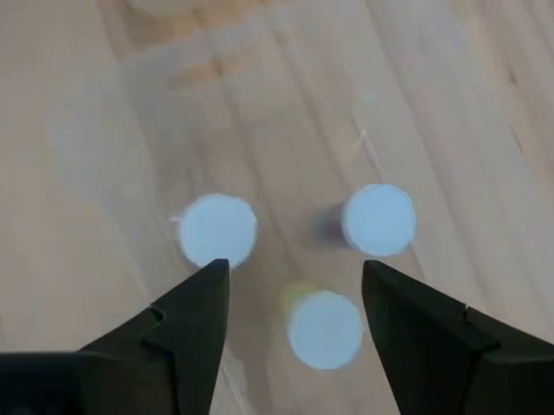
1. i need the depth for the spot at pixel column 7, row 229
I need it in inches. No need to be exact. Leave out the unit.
7
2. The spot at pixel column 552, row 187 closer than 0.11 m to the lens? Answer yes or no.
No
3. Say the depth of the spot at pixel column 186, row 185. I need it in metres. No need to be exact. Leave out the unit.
0.19
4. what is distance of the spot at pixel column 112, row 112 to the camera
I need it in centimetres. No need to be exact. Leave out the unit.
19
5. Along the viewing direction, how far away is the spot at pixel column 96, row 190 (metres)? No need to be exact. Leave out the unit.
0.19
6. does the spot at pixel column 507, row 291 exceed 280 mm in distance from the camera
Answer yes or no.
No
